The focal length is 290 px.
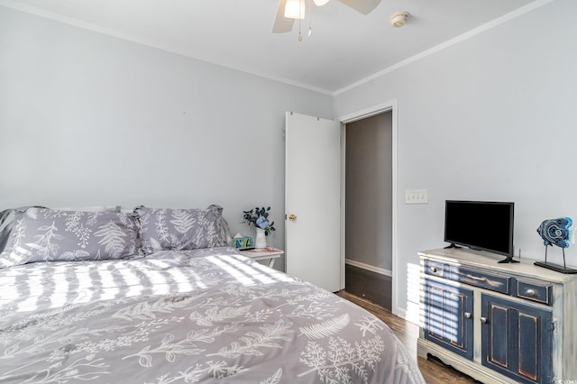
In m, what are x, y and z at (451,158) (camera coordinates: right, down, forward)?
(1.43, -0.30, 2.52)

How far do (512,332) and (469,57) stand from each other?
6.83 feet

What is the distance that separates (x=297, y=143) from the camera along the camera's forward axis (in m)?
3.29

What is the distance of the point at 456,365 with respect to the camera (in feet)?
6.30

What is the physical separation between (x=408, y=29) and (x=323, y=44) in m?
0.72

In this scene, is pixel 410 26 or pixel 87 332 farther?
pixel 410 26

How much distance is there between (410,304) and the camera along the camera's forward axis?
2.79m

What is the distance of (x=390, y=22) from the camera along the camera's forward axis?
2268 mm

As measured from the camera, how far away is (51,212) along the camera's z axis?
1923 mm

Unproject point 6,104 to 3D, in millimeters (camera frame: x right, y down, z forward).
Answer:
(-2055, -641, 2092)

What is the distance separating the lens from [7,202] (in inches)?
82.1

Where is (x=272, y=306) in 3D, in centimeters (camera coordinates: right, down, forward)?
(-6, 46, 115)

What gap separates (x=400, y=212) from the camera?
2.92 meters

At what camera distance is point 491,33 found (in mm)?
2248

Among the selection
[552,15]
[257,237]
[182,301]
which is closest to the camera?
[182,301]

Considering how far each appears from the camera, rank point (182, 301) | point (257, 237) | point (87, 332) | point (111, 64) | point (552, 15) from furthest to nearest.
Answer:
point (257, 237) > point (111, 64) > point (552, 15) > point (182, 301) > point (87, 332)

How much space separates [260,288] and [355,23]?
2.14 meters

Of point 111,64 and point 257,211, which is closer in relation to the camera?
point 111,64

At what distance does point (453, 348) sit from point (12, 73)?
3711 millimetres

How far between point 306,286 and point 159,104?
2.20 m

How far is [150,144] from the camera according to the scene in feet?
8.54

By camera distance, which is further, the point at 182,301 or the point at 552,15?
the point at 552,15

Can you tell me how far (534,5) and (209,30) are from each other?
2.42 meters
